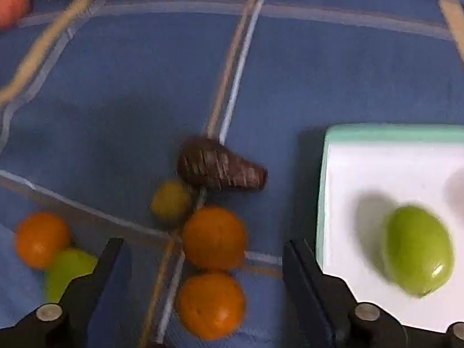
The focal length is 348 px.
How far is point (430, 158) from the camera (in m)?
0.19
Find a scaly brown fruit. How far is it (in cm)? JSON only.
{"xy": [217, 164], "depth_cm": 19.5}
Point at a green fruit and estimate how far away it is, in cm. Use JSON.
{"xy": [416, 251], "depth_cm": 13.5}
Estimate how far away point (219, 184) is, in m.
0.20
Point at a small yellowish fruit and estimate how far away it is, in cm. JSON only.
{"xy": [170, 201], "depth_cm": 19.7}
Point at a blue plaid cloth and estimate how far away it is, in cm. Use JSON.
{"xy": [318, 62], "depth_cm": 24.8}
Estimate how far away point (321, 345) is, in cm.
6.9
